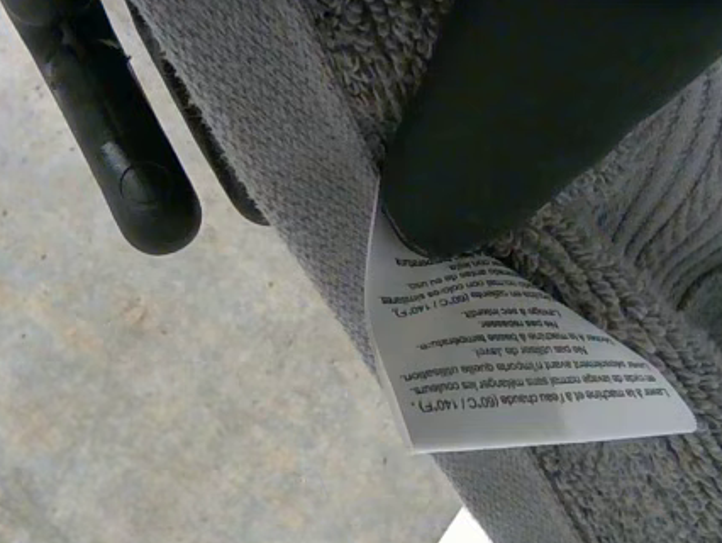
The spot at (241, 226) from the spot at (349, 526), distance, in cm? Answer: 34.3 cm
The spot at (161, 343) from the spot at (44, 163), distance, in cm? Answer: 22.9 cm
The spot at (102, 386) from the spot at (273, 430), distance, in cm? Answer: 18.4 cm
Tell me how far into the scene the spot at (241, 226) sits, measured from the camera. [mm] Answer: 729 mm
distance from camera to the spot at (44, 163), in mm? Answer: 695 mm
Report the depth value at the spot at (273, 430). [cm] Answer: 71.9 cm
